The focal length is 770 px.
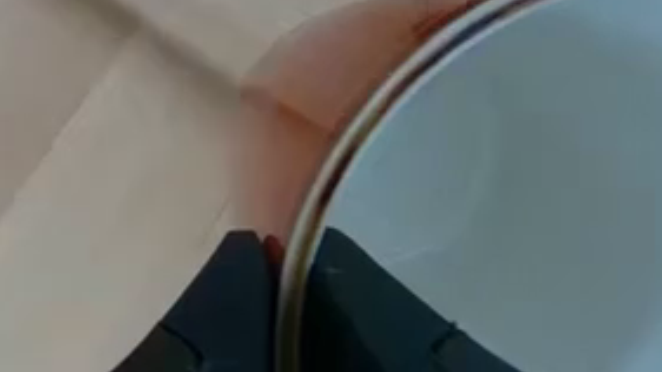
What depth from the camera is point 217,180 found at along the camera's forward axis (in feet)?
1.081

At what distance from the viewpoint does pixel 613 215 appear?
159mm

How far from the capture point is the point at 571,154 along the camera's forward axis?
0.161 meters

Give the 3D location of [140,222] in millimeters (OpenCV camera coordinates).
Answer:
(-82, 16, 319)

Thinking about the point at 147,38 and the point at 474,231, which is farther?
the point at 147,38

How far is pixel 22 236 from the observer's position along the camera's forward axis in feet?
0.989

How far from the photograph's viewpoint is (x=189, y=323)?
0.073 m

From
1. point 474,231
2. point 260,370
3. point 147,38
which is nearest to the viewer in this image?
point 260,370

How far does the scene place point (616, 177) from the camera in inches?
6.19

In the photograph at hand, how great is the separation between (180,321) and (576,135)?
0.108 meters

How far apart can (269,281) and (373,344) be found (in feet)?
0.060

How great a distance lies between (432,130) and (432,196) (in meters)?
0.015

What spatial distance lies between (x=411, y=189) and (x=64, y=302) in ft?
0.643

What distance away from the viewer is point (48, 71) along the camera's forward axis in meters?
0.298

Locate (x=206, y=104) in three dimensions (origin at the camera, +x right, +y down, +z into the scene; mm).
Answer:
(-54, -35, 323)

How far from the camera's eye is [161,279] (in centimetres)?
32.5

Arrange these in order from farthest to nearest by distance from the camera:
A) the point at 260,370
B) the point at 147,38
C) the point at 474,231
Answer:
the point at 147,38 → the point at 474,231 → the point at 260,370

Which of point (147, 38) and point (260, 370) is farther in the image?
point (147, 38)

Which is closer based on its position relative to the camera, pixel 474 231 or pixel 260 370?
pixel 260 370

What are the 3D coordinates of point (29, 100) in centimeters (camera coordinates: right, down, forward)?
(-12.3, -3.5, 29.6)

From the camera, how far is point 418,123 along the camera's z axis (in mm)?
168

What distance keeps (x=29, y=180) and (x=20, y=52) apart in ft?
0.172
